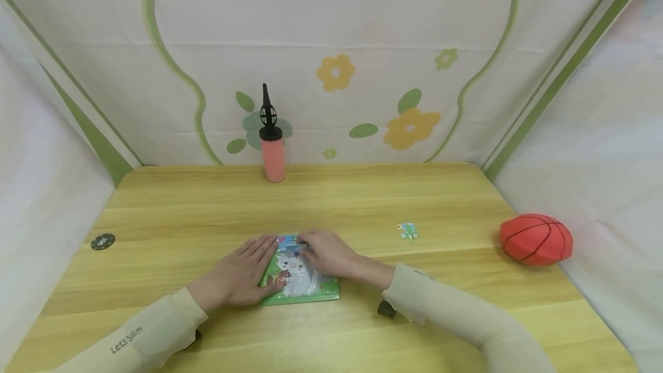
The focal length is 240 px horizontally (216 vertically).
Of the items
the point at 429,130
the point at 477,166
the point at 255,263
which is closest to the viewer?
the point at 255,263

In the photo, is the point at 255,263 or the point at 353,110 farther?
the point at 353,110

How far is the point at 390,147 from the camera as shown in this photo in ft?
2.287

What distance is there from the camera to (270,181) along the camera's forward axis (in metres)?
0.634

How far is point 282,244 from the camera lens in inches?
20.24

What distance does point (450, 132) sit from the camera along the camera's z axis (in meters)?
0.684

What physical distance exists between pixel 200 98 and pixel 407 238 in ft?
1.862

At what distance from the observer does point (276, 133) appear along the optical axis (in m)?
0.517

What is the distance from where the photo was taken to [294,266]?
48.4 centimetres

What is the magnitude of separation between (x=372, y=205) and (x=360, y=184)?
0.081m

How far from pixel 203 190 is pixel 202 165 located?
0.110m

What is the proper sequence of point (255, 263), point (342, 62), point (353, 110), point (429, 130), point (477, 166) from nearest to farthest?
point (255, 263), point (342, 62), point (353, 110), point (429, 130), point (477, 166)

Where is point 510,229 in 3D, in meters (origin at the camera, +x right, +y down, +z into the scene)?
(0.384, 0.101, 0.515)

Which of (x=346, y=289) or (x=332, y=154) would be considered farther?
(x=332, y=154)

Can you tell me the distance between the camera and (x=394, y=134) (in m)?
0.664

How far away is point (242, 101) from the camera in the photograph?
0.528 m

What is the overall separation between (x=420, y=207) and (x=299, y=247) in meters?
0.338

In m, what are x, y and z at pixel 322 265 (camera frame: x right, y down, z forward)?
(-0.016, 0.152, 0.416)

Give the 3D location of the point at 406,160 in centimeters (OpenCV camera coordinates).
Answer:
(23.3, -9.1, 75.0)

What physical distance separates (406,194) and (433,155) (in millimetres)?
202

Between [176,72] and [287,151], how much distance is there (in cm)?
29.5

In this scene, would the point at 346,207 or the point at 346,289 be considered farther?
the point at 346,207

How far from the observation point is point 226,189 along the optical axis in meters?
0.597
